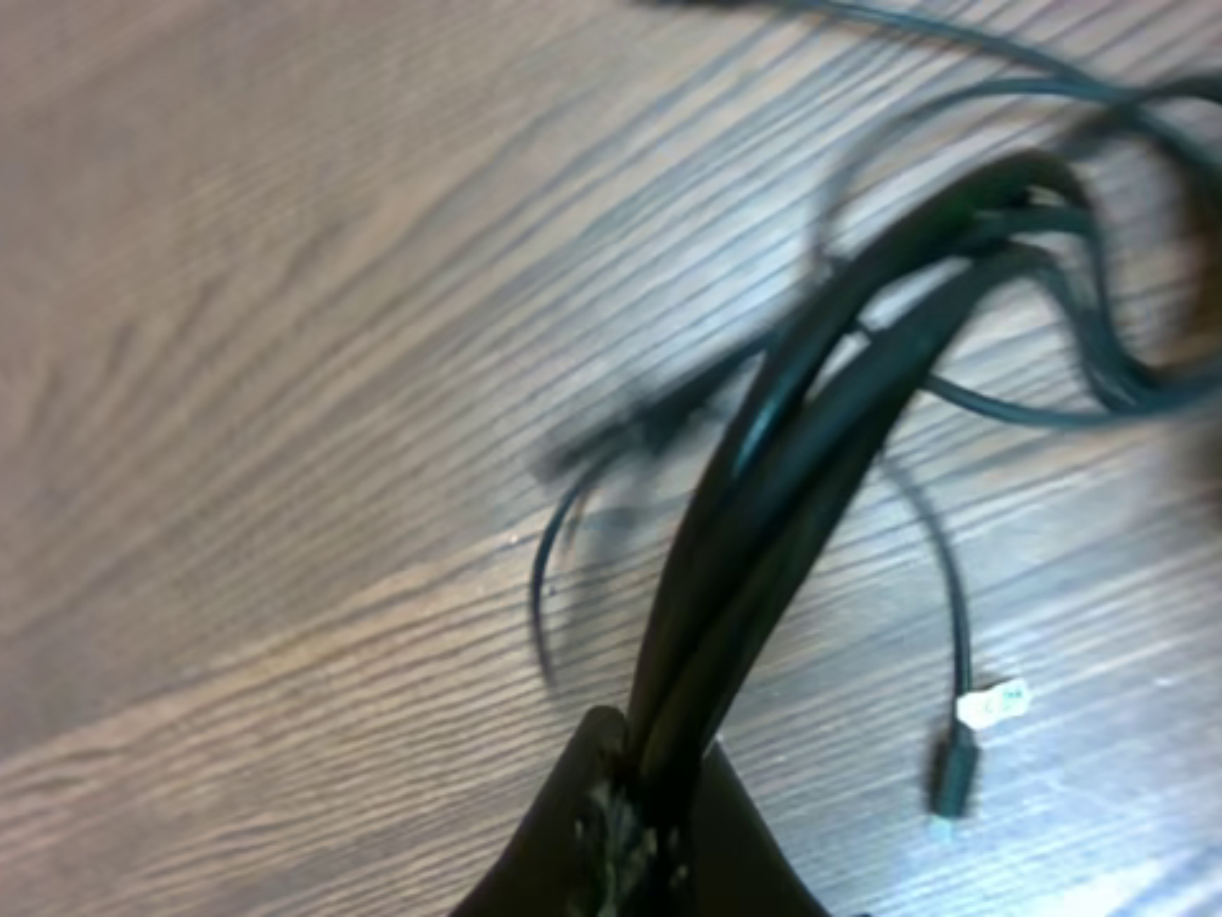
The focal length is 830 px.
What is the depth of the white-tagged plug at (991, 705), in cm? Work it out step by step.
True size ≈ 2.1 cm
Edges: (959, 716), (1029, 694)
Size in pixels = √((1029 − 959)² + (716 − 694)²) = 73 px
Distance from the camera = focal length × true size ÷ size in pixels = 830 × 2.1 ÷ 73 = 23.9 cm
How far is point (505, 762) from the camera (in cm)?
26.1
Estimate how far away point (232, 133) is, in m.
0.280
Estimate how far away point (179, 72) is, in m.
0.284
